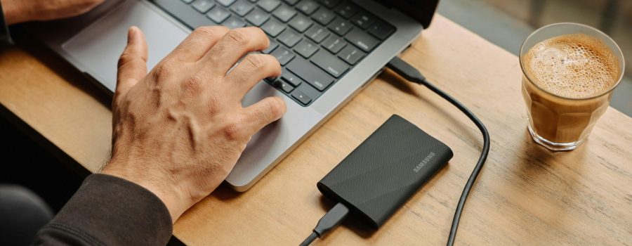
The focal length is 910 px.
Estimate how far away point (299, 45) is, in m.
0.751
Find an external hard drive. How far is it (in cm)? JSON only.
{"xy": [385, 170], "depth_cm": 67.2}
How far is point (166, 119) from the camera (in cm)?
68.2
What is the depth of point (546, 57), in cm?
66.7
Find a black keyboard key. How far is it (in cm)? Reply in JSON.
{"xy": [310, 74], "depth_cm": 73.0}
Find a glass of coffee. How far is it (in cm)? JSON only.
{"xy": [568, 82], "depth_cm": 65.2}
